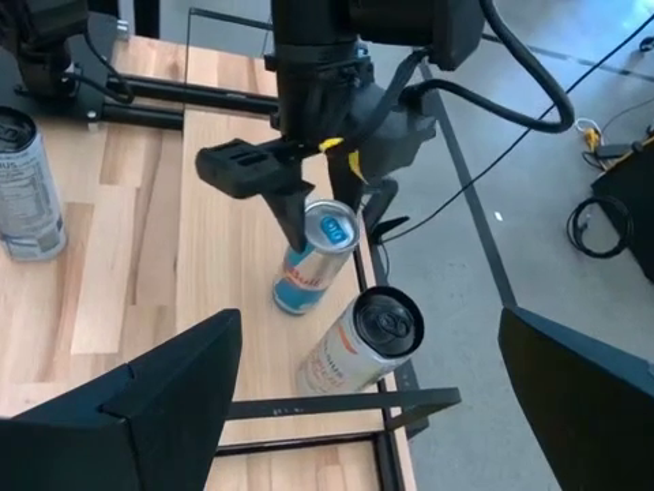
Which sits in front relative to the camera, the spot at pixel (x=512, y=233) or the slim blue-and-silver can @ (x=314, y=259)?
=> The slim blue-and-silver can @ (x=314, y=259) is closer.
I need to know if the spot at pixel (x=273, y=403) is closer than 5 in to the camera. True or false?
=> False
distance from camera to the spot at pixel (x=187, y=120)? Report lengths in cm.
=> Maybe 55.5 cm.
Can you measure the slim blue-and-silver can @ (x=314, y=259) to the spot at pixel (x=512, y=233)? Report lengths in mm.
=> Straight line: 1804 mm.
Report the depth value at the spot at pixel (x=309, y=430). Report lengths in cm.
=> About 40.7 cm from the camera.
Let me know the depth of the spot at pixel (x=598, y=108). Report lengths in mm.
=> Roughly 2857 mm from the viewpoint.
